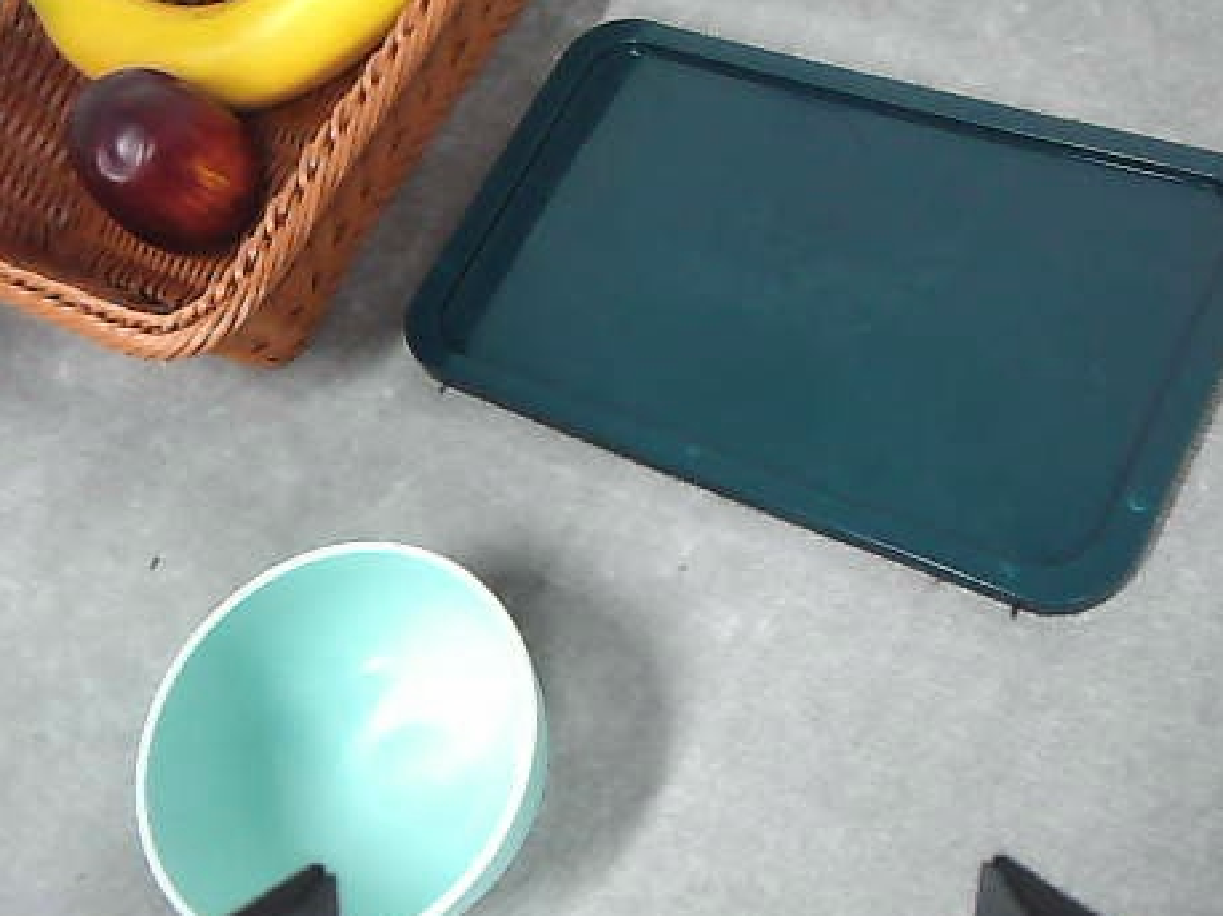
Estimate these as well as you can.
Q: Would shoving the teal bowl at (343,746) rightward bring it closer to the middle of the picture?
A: yes
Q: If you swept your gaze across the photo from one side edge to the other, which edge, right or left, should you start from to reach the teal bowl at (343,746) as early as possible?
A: left
